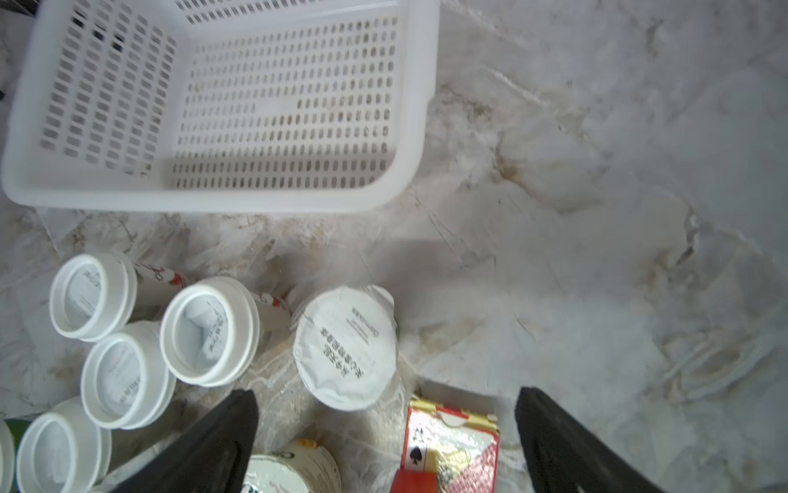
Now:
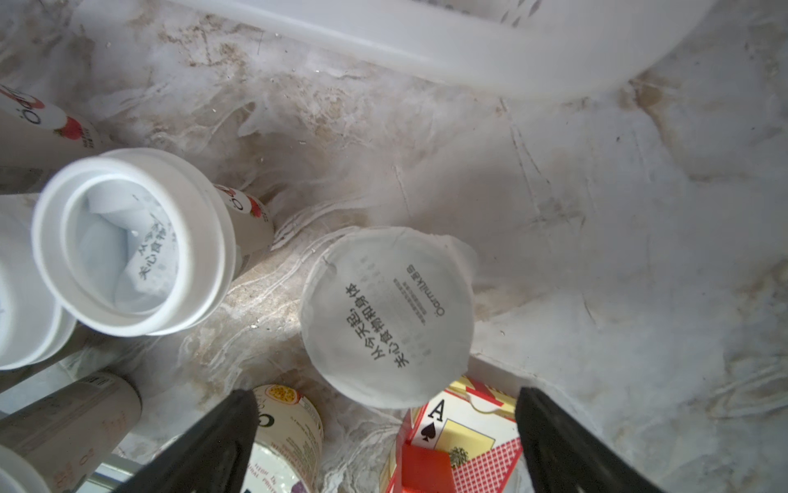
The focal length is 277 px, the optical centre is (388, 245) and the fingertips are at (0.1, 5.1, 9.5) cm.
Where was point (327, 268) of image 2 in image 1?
[307, 321]
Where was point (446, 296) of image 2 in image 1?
[377, 322]
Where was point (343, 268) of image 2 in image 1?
[317, 319]
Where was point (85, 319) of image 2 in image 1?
[179, 375]
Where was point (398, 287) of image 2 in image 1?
[349, 324]
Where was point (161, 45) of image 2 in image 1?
[224, 222]
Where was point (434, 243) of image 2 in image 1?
[361, 289]
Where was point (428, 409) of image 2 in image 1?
[410, 434]
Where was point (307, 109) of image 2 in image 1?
[304, 234]
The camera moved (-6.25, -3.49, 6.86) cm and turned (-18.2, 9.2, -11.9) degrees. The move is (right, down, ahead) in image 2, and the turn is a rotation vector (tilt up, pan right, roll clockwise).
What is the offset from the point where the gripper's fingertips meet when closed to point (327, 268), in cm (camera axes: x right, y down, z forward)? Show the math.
Match in image 1: (307, 321)
Lens distortion: small
With the camera's turn undone = (307, 321) rotated by (18.2, -9.2, 11.9) degrees = (253, 210)
Shift in x = 253 - 327 = -74 px
Pixels from centre = 253 - 388 = -135 px
Depth = (focal length × move right - pixels from centre × move ahead) / shift = (277 × (-6.25) - (-135) × 6.86) / (-74) = (-1731.25 - (-926.1)) / (-74) = -805.15 / (-74) = 10.9 cm
Right of the camera = (x - centre x) × depth / focal length = (327 - 388) × 10.9 / 277 = -2.4 cm
Down from the camera = (y - centre y) × depth / focal length = (268 - 245) × 10.9 / 277 = 0.9 cm
From the fingertips = (right, down, depth) - fingertips = (-2.4, 0.9, 10.9) - (0.1, 5.1, 9.5) = (-2.5, -4.2, 1.4) cm
If I closed now, would that point be between the fingertips? no
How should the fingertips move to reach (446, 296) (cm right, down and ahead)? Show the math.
Match in image 1: (377, 322)
Lens distortion: small
With the camera's turn undone = (377, 322) rotated by (18.2, -9.2, 11.9) degrees = (326, 225)
Shift in x = 326 - 446 = -120 px
Pixels from centre = 326 - 388 = -62 px
Depth = (focal length × move right - pixels from centre × move ahead) / shift = (277 × (-6.25) - (-62) × 6.86) / (-120) = (-1731.25 - (-425.32)) / (-120) = -1305.93 / (-120) = 10.9 cm
Right of the camera ≈ 2.3 cm
Down from the camera ≈ 1.8 cm
From the fingertips = (right, down, depth) - fingertips = (2.3, 1.8, 10.9) - (0.1, 5.1, 9.5) = (2.2, -3.3, 1.4) cm
If I closed now, would that point be between the fingertips? no
